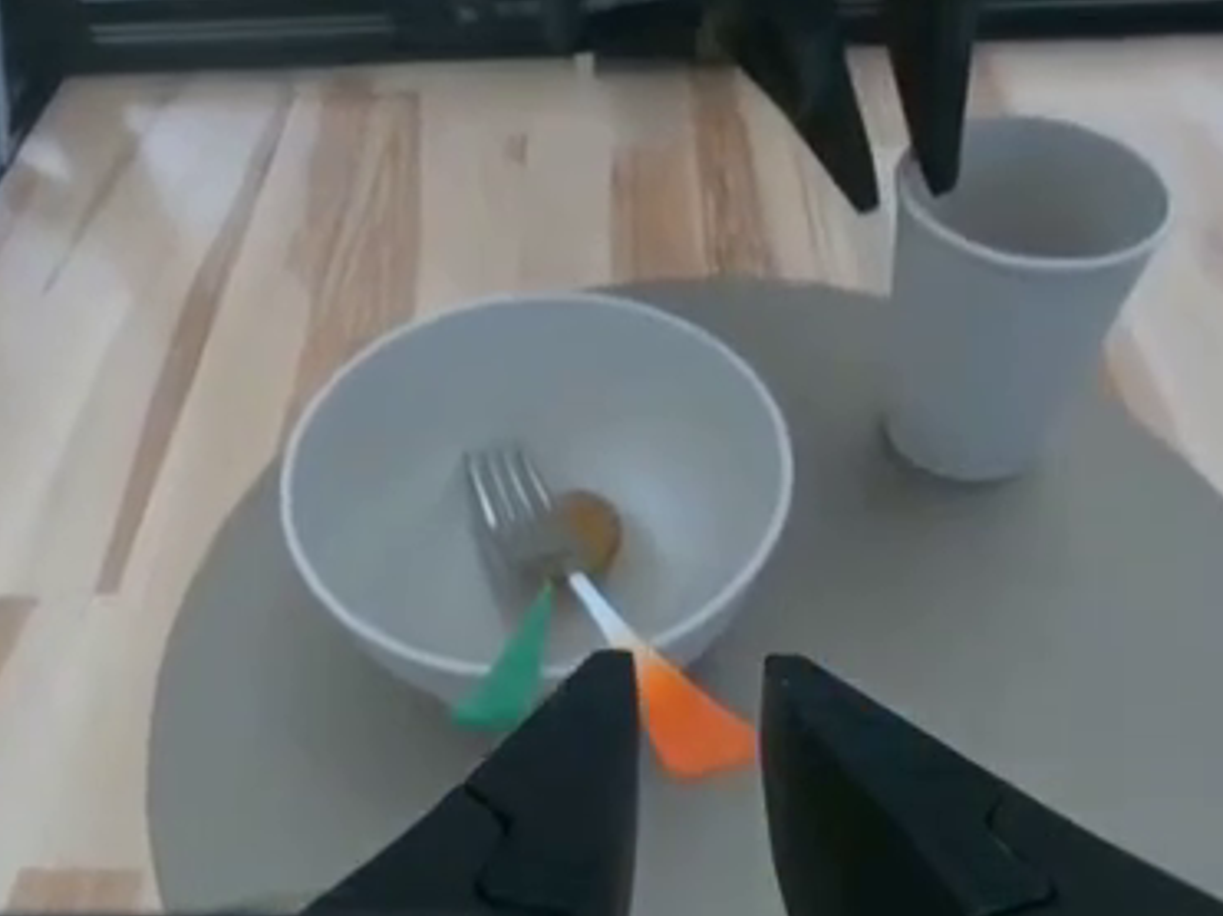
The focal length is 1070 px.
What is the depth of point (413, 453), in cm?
36.3
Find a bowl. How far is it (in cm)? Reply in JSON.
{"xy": [571, 373], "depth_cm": 36.5}
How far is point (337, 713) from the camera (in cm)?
33.7
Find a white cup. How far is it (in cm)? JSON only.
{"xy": [1092, 215], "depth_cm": 34.8}
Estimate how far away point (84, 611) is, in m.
0.37
